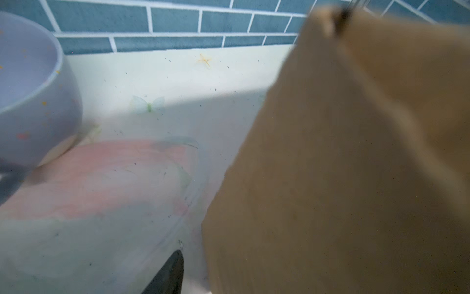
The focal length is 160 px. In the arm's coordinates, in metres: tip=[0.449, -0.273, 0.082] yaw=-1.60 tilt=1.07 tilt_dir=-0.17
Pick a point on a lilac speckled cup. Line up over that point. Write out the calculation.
Lilac speckled cup: pixel (41, 109)
Spot straight below the gripper: (207, 264)
Error right in the image ≈ -0.128 m
Error up in the image ≈ 0.080 m
Image right, in the arm's axes = (cos(yaw), sin(yaw)) = (cos(-1.60), sin(-1.60)) = (-0.029, -1.000)
Image up, in the arm's axes = (-sin(yaw), cos(yaw)) = (1.000, -0.029)
Move = error right · image right + error up · image up = -0.128 · (-0.029, -1.000) + 0.080 · (1.000, -0.029) = (0.084, 0.126) m
Target = tip + move = (0.449, -0.273) + (0.084, 0.126) = (0.533, -0.147) m
Length of the move = √(0.084² + 0.126²) = 0.151 m
Lined up before moving (within 0.02 m)? 0.151 ≥ 0.02, so no
